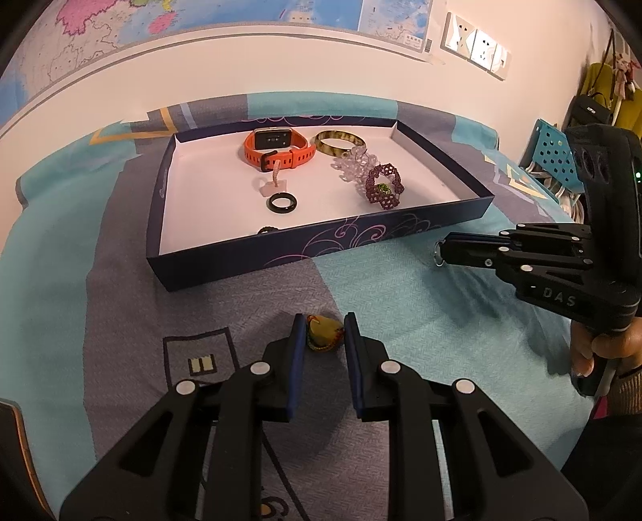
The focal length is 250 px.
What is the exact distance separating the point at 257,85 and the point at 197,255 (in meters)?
0.290

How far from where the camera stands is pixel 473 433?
44mm

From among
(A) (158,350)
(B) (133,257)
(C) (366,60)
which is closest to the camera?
(A) (158,350)

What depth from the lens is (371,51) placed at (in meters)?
0.281

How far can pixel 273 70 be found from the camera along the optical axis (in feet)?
0.875

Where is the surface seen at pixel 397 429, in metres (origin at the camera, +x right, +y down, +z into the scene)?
(0.020, 0.045, 0.052)

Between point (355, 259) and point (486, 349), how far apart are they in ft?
0.366

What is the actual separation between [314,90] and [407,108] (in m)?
0.174

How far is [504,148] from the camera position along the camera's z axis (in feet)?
1.843

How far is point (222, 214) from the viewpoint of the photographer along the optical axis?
0.174 meters

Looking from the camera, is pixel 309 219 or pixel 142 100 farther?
pixel 142 100

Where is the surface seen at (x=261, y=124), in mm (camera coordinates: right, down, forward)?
(-69, -151, 243)

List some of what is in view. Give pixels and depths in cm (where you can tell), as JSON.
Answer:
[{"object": "yellow-green pendant", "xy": [324, 334], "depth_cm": 11.7}, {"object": "purple bead bracelet", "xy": [383, 186]}, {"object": "orange watch", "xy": [279, 150]}, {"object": "black ring", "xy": [283, 202]}, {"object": "blue perforated basket", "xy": [556, 156]}, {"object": "tortoiseshell bangle", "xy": [339, 141]}]

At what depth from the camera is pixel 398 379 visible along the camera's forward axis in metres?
0.071

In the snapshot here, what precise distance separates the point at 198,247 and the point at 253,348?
5.9 cm

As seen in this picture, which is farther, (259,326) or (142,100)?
(142,100)

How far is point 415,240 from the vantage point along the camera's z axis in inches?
7.32

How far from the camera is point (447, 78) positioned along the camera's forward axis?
348mm
